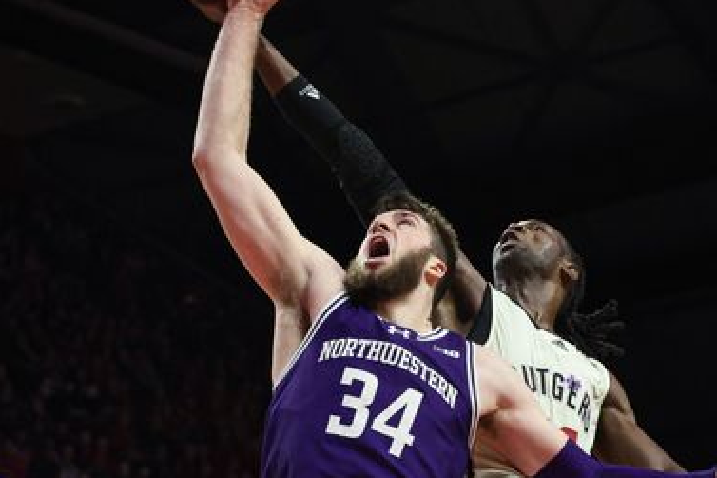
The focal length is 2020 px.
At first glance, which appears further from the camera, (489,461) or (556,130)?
(556,130)

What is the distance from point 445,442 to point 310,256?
0.55m

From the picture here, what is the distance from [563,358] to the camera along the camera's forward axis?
5831 mm

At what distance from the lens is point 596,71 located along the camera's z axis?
85.6 feet

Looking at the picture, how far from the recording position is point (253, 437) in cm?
2789

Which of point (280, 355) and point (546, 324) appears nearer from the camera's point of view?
point (280, 355)

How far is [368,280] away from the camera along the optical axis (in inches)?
185

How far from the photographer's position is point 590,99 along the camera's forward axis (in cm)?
2651

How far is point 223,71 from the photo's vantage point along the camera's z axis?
4836mm

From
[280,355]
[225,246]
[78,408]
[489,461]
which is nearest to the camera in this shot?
[280,355]

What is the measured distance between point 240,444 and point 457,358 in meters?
22.9

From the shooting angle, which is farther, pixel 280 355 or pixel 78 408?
pixel 78 408

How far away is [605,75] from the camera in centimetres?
2613

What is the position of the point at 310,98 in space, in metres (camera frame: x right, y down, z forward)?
(-0.13, -0.38, 5.41)

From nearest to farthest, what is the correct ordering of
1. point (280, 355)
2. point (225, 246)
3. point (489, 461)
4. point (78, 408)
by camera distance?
1. point (280, 355)
2. point (489, 461)
3. point (78, 408)
4. point (225, 246)

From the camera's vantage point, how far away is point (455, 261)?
500cm

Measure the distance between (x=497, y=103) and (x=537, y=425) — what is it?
22.4 meters

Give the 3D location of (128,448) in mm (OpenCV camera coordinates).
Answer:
(-2874, 2614, 25219)

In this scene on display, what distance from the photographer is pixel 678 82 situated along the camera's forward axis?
26.0 metres

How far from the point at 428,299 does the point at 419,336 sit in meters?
0.15

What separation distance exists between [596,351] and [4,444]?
58.7ft

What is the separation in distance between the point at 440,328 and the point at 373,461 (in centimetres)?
66

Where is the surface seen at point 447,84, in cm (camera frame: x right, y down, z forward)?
(119, -204, 2688)
